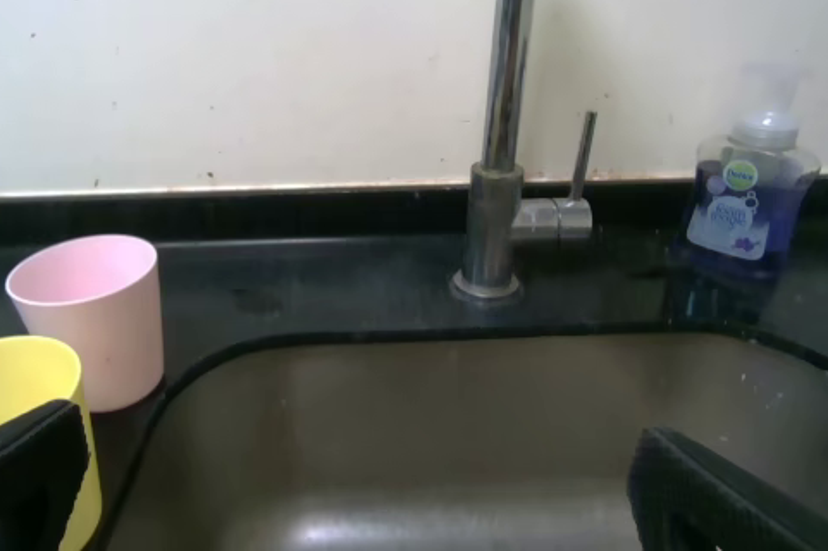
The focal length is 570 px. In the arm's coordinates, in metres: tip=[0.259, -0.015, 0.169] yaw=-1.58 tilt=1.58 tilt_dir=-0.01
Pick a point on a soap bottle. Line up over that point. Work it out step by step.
Soap bottle: pixel (749, 191)
Where the gripper would land: below the image
Offset right in the image ≈ 0.275 m
Offset up in the image ≈ 0.312 m
Image right, in the arm's axes = (cos(yaw), sin(yaw)) = (cos(-1.58), sin(-1.58)) = (-0.009, -1.000)
Image up, in the arm's axes = (-sin(yaw), cos(yaw)) = (1.000, -0.009)
Move = offset right × image right + offset up × image up = 0.275 × (-0.009, -1.000) + 0.312 × (1.000, -0.009) = (0.310, -0.278) m
Target = tip + move = (0.259, -0.015) + (0.310, -0.278) = (0.569, -0.293) m
Distance to move = √(0.310² + (-0.278)²) = 0.416 m
Lined up already (within 0.02 m)? 0.416 ≥ 0.02, so no
